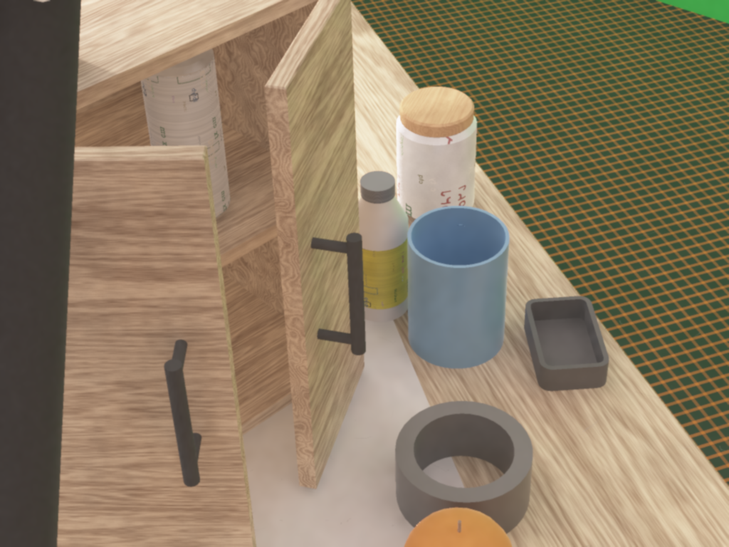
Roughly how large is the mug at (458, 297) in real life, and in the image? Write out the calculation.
Actual size ≈ 13.9 cm
Edge pixels: (458, 206), (458, 368)
Apparent size = 368 - 206 = 162 px
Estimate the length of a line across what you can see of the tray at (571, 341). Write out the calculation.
Actual size ≈ 6.3 cm
Edge pixels: (530, 352), (601, 334)
Apparent size = √((601 - 530)² + (352 - 334)²) = 73 px
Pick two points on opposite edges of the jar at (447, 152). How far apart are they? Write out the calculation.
Actual size ≈ 7.5 cm
Edge pixels: (396, 152), (475, 152)
Apparent size = 475 - 396 = 79 px
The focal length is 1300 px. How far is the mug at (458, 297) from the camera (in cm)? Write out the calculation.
Distance from the camera = focal length × actual size / apparent size = 1300 × 13.9 / 162 = 111.5 cm
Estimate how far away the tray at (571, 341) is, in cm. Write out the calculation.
Distance from the camera = focal length × actual size / apparent size = 1300 × 6.3 / 73 = 112.2 cm
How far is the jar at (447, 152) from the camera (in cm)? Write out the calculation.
Distance from the camera = focal length × actual size / apparent size = 1300 × 7.5 / 79 = 123.4 cm
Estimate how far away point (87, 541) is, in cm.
94.1
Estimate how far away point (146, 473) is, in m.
0.893
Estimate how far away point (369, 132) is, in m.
1.409
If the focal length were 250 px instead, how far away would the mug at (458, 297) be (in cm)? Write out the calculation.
Distance from the camera = focal length × actual size / apparent size = 250 × 13.9 / 162 = 21.5 cm
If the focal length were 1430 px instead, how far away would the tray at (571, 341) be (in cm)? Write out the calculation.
Distance from the camera = focal length × actual size / apparent size = 1430 × 6.3 / 73 = 123.4 cm
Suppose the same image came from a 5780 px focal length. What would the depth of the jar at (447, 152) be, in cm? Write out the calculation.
Distance from the camera = focal length × actual size / apparent size = 5780 × 7.5 / 79 = 548.7 cm
